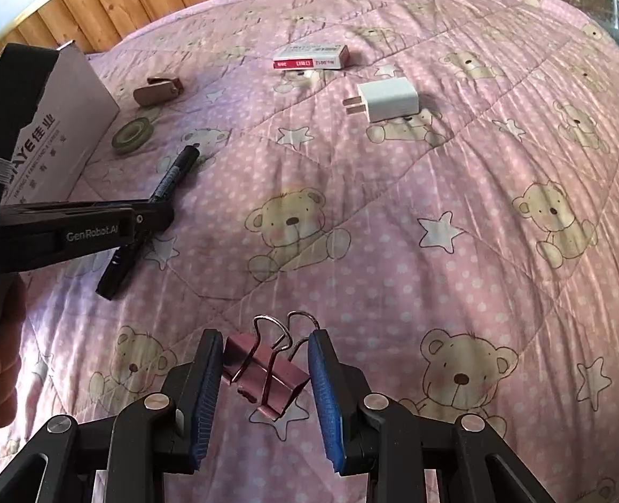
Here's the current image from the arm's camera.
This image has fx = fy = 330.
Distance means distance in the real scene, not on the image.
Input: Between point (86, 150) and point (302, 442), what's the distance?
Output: about 352 millimeters
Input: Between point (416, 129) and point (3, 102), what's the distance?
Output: about 247 millimeters
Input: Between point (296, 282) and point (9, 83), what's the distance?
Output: about 171 millimeters
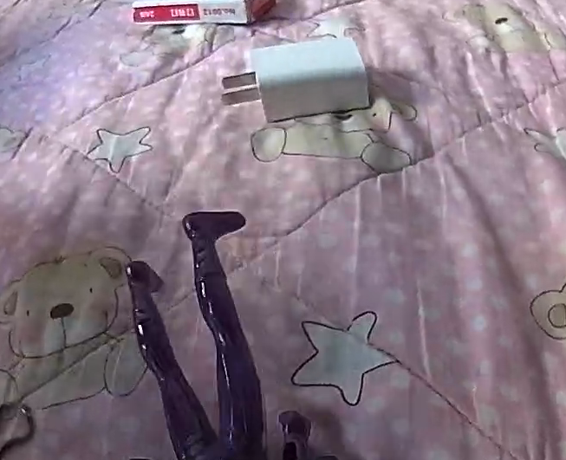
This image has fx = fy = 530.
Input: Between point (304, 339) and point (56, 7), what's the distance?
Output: about 337 millimeters
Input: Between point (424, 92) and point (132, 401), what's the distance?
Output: about 164 millimeters
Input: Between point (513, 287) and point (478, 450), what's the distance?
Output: about 51 millimeters
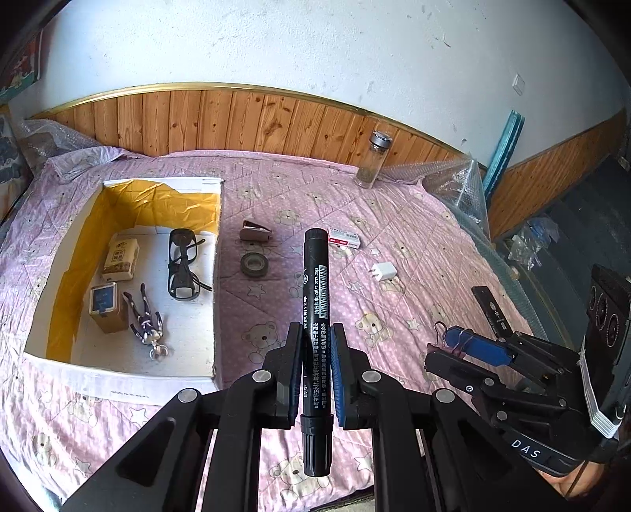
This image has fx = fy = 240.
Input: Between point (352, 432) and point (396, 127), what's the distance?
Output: about 857 millimeters
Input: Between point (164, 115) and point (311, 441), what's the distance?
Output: about 780 millimeters
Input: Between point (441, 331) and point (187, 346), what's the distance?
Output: about 437 millimeters
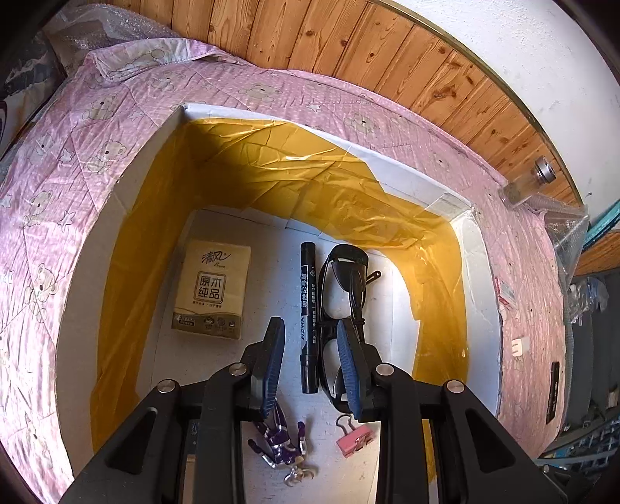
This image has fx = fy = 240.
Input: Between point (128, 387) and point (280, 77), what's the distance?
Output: about 498 millimeters
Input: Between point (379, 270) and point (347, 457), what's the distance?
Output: about 191 millimeters
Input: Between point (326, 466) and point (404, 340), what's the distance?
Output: about 144 millimeters
